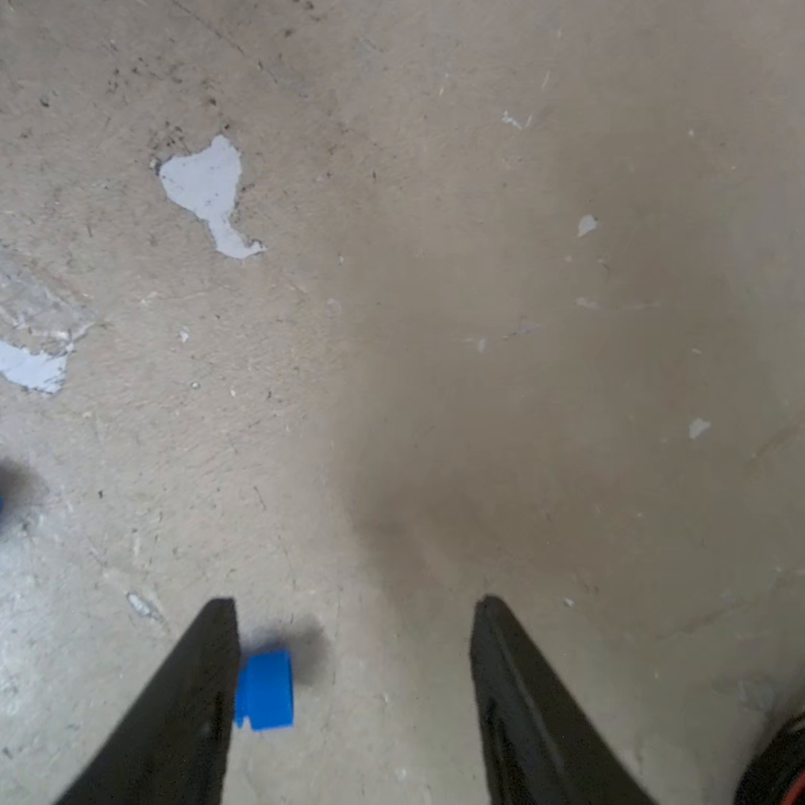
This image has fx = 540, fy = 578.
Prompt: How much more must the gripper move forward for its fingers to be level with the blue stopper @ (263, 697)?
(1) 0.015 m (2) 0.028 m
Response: 1

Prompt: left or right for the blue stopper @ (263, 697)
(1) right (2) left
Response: 2

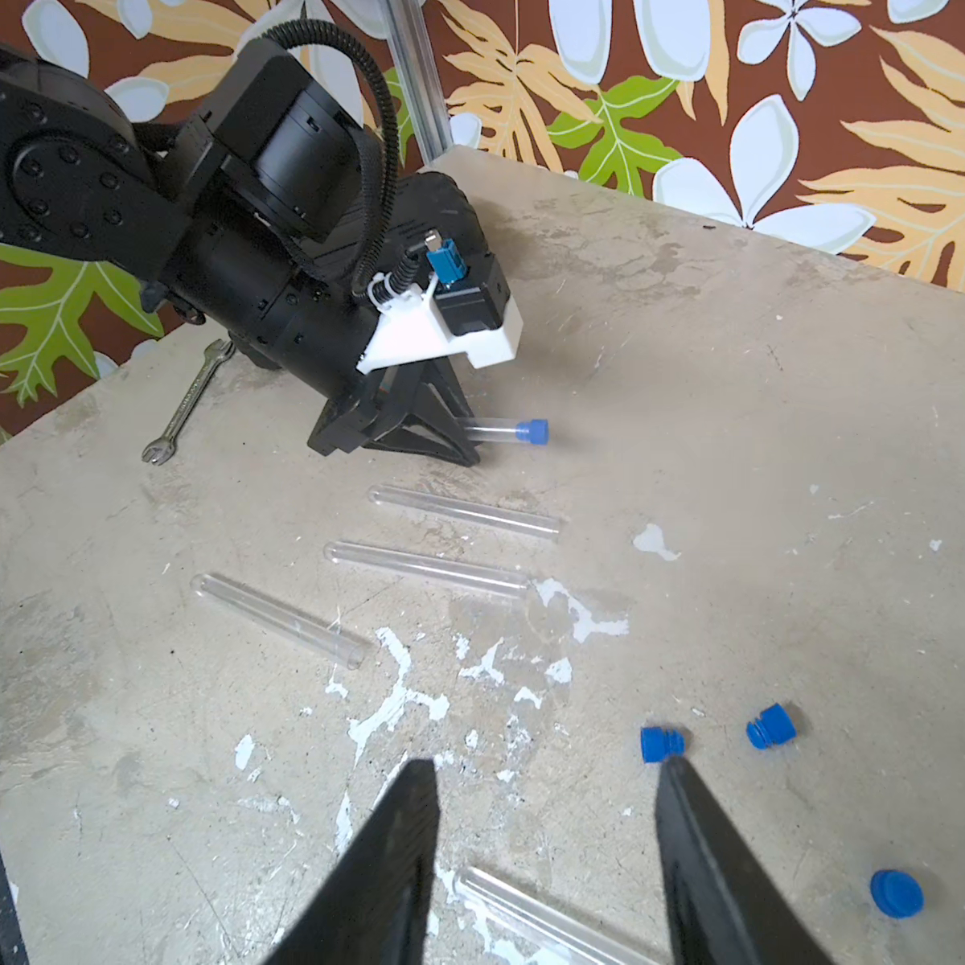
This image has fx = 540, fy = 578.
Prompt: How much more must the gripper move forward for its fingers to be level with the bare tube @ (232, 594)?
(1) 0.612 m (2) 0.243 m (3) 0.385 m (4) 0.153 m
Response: 2

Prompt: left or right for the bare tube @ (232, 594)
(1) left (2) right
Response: 1

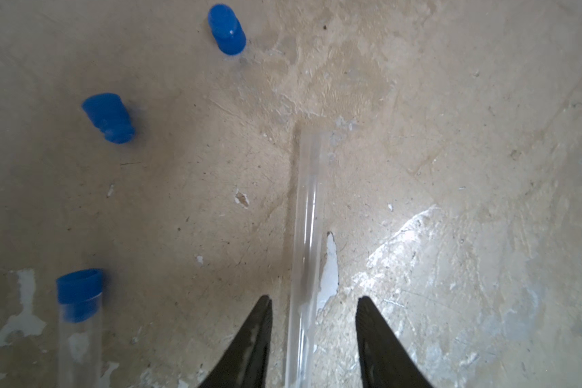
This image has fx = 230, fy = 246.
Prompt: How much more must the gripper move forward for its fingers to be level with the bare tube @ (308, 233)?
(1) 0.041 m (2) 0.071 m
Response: 1

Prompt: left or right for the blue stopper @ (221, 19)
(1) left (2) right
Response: 1

